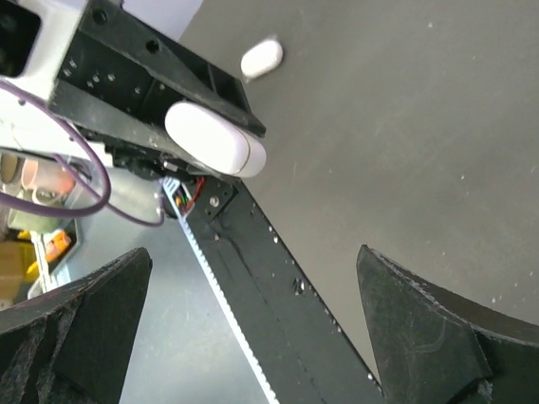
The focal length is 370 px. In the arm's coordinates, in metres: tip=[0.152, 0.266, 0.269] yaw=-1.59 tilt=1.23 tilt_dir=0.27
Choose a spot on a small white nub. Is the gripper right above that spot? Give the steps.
Small white nub: pixel (264, 57)
Going straight down, the gripper lands at: (427, 282)
Error right in the image ≈ -0.174 m
Error up in the image ≈ 0.305 m
Image right, in the arm's axes = (cos(yaw), sin(yaw)) = (cos(-1.59), sin(-1.59)) = (-0.019, -1.000)
Image up, in the arm's axes = (-sin(yaw), cos(yaw)) = (1.000, -0.019)
Move = error right * image right + error up * image up = -0.174 * (-0.019, -1.000) + 0.305 * (1.000, -0.019) = (0.308, 0.168) m
New position = tip + move = (0.152, 0.266) + (0.308, 0.168) = (0.460, 0.434) m
Distance to move = sqrt(0.308^2 + 0.168^2) = 0.351 m
Lined up (within 0.02 m)? 0.351 >= 0.02, so no
